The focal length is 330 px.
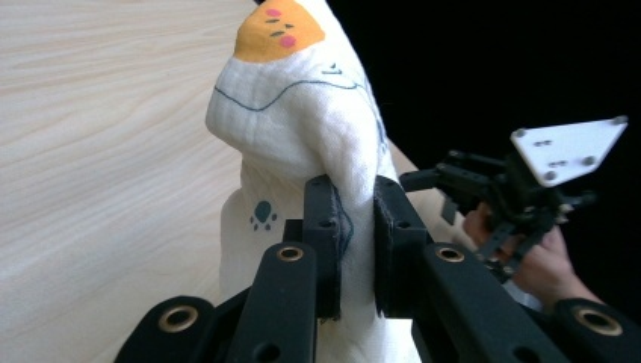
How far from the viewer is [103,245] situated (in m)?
0.197

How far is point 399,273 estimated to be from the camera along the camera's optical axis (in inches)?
3.09

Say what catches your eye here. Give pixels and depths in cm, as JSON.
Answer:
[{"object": "cloth", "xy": [303, 136], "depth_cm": 9.9}]

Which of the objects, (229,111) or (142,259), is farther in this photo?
(142,259)

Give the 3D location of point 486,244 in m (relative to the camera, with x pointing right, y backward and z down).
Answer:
(0.139, -0.274, 0.052)

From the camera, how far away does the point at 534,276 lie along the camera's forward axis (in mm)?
317

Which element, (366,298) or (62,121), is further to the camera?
(62,121)

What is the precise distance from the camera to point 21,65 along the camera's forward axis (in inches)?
9.09

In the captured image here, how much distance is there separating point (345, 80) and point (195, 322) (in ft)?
0.259

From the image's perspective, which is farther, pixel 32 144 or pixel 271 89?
pixel 32 144

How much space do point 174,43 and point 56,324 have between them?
0.873 feet

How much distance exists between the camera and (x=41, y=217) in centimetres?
18.8

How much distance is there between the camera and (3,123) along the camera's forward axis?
0.205 metres

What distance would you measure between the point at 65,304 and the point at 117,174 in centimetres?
8.8

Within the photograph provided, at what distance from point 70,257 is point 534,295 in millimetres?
393

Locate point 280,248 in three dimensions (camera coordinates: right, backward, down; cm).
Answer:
(-0.9, -7.3, 1.5)

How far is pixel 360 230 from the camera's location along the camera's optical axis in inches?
3.52

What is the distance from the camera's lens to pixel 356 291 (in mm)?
88
